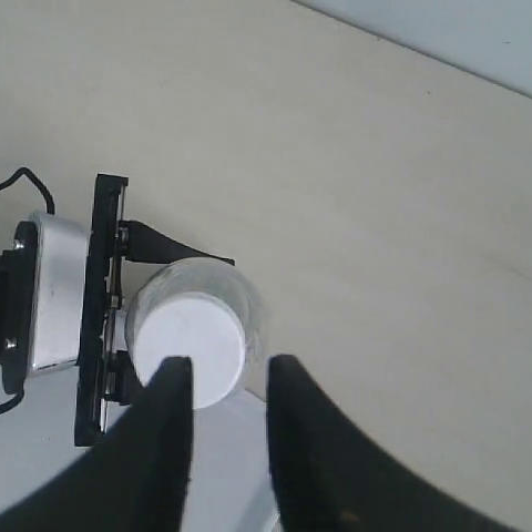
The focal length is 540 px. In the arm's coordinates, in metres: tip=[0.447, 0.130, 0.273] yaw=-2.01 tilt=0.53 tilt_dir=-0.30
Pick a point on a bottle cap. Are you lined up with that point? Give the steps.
Bottle cap: pixel (190, 344)
Where the gripper would land: (241, 381)
Error right in the image ~ -0.017 m
Error up in the image ~ 0.012 m
Image right, in the arm's axes = (cos(yaw), sin(yaw)) = (cos(-2.01), sin(-2.01)) = (-0.425, -0.905)
Image up, in the arm's axes = (-sin(yaw), cos(yaw)) = (0.905, -0.425)
Move = error right * image right + error up * image up = -0.017 * (-0.425, -0.905) + 0.012 * (0.905, -0.425) = (0.018, 0.010) m
Target = tip + move = (0.447, 0.130) + (0.018, 0.010) = (0.465, 0.140) m
Distance to move = sqrt(0.018**2 + 0.010**2) = 0.021 m
Lined up (within 0.02 m)? 0.021 >= 0.02, so no
